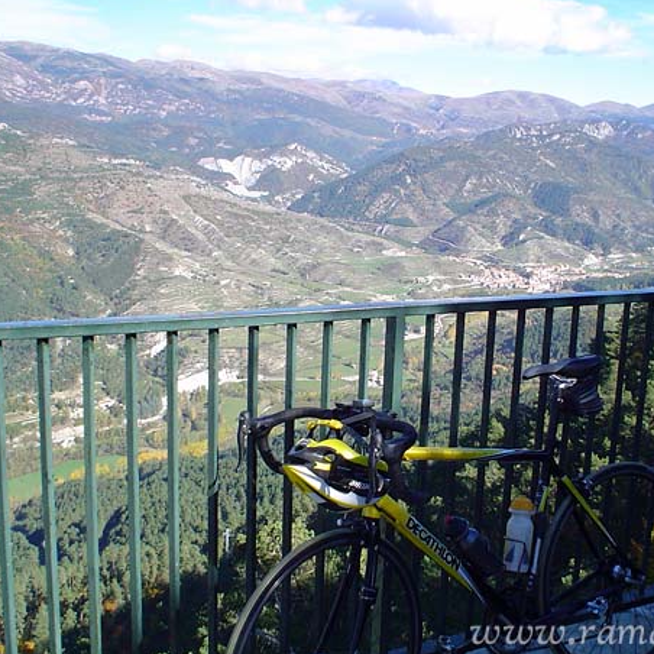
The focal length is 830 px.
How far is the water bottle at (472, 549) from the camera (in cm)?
271.1
